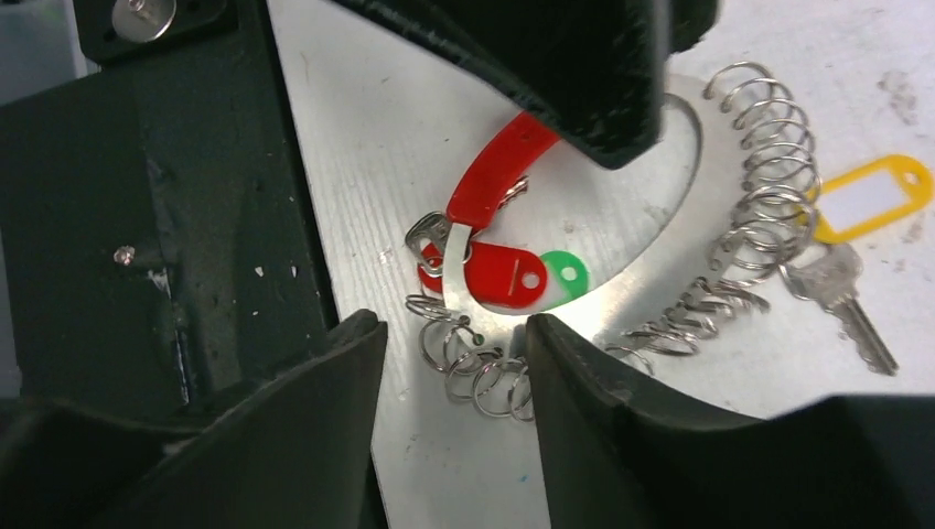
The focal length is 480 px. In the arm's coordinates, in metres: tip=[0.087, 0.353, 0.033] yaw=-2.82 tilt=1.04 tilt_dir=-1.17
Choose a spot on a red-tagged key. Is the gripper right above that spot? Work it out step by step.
Red-tagged key: pixel (504, 270)
Spot straight below the gripper: (465, 325)
Error right in the picture ~ 0.015 m
Error up in the picture ~ 0.020 m
Picture right, in the arm's axes = (cos(yaw), sin(yaw)) = (cos(-2.82), sin(-2.82)) = (-0.949, -0.316)
Picture up, in the arm's axes = (-sin(yaw), cos(yaw)) = (0.316, -0.949)
Move = error right * picture right + error up * picture up = 0.015 * (-0.949, -0.316) + 0.020 * (0.316, -0.949) = (-0.008, -0.024) m
New position = tip + move = (0.087, 0.353) + (-0.008, -0.024) = (0.079, 0.329) m
Length of the move = sqrt((-0.008)**2 + (-0.024)**2) = 0.025 m
Lined up (within 0.02 m)? 0.025 >= 0.02, so no
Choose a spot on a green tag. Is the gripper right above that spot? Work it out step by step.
Green tag: pixel (566, 267)
Spot straight below the gripper: (465, 325)
Error right in the picture ~ 0.038 m
Error up in the picture ~ 0.021 m
Picture right, in the arm's axes = (cos(yaw), sin(yaw)) = (cos(-2.82), sin(-2.82)) = (-0.949, -0.316)
Picture up, in the arm's axes = (-sin(yaw), cos(yaw)) = (0.316, -0.949)
Move = error right * picture right + error up * picture up = 0.038 * (-0.949, -0.316) + 0.021 * (0.316, -0.949) = (-0.029, -0.032) m
New position = tip + move = (0.087, 0.353) + (-0.029, -0.032) = (0.058, 0.321) m
Length of the move = sqrt((-0.029)**2 + (-0.032)**2) = 0.043 m
Lined up (within 0.02 m)? 0.043 >= 0.02, so no
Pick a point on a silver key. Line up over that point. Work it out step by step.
Silver key: pixel (823, 281)
Spot straight below the gripper: (465, 325)
Error right in the picture ~ 0.127 m
Error up in the picture ~ 0.016 m
Picture right, in the arm's axes = (cos(yaw), sin(yaw)) = (cos(-2.82), sin(-2.82)) = (-0.949, -0.316)
Picture up, in the arm's axes = (-sin(yaw), cos(yaw)) = (0.316, -0.949)
Move = error right * picture right + error up * picture up = 0.127 * (-0.949, -0.316) + 0.016 * (0.316, -0.949) = (-0.115, -0.055) m
New position = tip + move = (0.087, 0.353) + (-0.115, -0.055) = (-0.028, 0.298) m
Length of the move = sqrt((-0.115)**2 + (-0.055)**2) = 0.127 m
Lined up already (within 0.02 m)? 0.127 >= 0.02, so no
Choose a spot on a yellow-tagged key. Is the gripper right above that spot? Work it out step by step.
Yellow-tagged key: pixel (881, 192)
Spot straight below the gripper: (465, 325)
Error right in the picture ~ 0.151 m
Error up in the picture ~ 0.047 m
Picture right, in the arm's axes = (cos(yaw), sin(yaw)) = (cos(-2.82), sin(-2.82)) = (-0.949, -0.316)
Picture up, in the arm's axes = (-sin(yaw), cos(yaw)) = (0.316, -0.949)
Move = error right * picture right + error up * picture up = 0.151 * (-0.949, -0.316) + 0.047 * (0.316, -0.949) = (-0.128, -0.092) m
New position = tip + move = (0.087, 0.353) + (-0.128, -0.092) = (-0.041, 0.261) m
Length of the move = sqrt((-0.128)**2 + (-0.092)**2) = 0.158 m
Lined up (within 0.02 m)? 0.158 >= 0.02, so no
